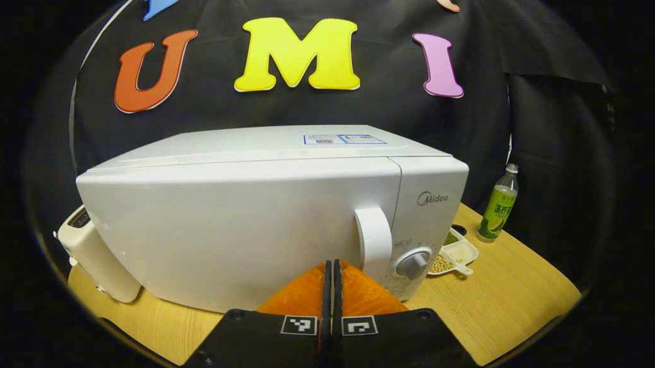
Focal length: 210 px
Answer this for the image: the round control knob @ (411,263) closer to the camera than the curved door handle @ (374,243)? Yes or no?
no
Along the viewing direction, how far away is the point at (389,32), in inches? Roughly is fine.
Depth: 18 in.
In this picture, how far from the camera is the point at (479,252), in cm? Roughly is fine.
It's 32 cm away.
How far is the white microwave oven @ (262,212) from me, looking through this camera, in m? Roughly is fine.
I'd say 0.13 m.
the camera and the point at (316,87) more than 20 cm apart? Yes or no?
yes
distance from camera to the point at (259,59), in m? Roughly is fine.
Looks like 0.42 m.
